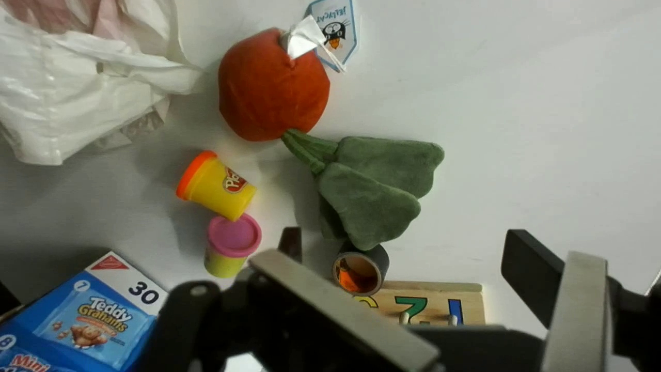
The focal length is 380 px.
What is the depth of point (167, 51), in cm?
32.2
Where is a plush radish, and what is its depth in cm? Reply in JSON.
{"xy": [273, 88], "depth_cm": 24.0}
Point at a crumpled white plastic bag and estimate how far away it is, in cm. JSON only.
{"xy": [77, 98], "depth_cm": 22.5}
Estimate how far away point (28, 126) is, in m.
0.211
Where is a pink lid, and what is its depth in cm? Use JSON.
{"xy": [235, 243], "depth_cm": 35.0}
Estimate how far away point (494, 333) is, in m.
0.092
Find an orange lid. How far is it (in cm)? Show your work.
Location: (195, 173)
Opposite edges: (177, 196), (210, 150)
Size in pixels = √((210 - 177)² + (196 - 150)²) = 57 px
True size ≈ 4.8 cm
Depth = focal length · true size / size in pixels = 380 · 4.8 / 57 = 32.0 cm
